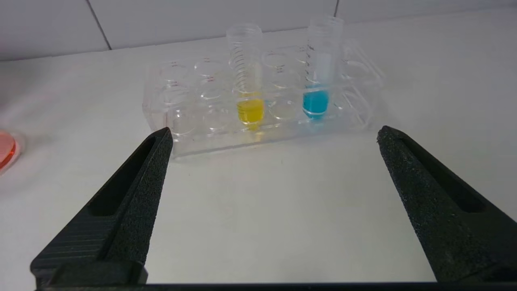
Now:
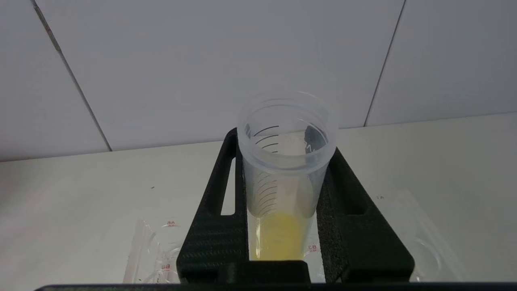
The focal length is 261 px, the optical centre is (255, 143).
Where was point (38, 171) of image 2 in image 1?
[47, 66]
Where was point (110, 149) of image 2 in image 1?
[109, 48]
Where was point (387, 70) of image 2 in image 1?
out of view
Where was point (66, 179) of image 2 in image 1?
[74, 71]
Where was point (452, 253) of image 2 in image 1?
[389, 103]
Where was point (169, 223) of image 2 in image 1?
[169, 94]
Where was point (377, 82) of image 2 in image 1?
out of view
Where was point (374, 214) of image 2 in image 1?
on the gripper
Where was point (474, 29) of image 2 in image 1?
out of view
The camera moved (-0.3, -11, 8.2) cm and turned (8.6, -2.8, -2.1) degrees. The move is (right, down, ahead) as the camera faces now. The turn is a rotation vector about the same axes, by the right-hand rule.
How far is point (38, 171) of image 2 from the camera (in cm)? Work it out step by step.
Same point in image 1: (47, 66)
Lens distortion: small
Without the rotation = (47, 66) rotated by (-8.6, 2.8, 2.1) degrees = (75, 102)
Shift in y = 102 - 171 = -69 px
Pixels from centre = 102 - 143 = -41 px
Depth = (focal length * move down - pixels from centre * move ahead) / shift = (261 * (-11) - (-41) * 8.2) / (-69) = (-2871 - (-336.2)) / (-69) = -2534.8 / (-69) = 36.7 cm
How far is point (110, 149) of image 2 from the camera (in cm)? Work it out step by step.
Same point in image 1: (109, 48)
Lens distortion: small
Without the rotation = (109, 48) rotated by (-8.6, 2.8, 2.1) degrees = (134, 87)
Shift in y = 87 - 149 = -62 px
Pixels from centre = 87 - 143 = -56 px
Depth = (focal length * move down - pixels from centre * move ahead) / shift = (261 * (-11) - (-56) * 8.2) / (-62) = (-2871 - (-459.2)) / (-62) = -2411.8 / (-62) = 38.9 cm
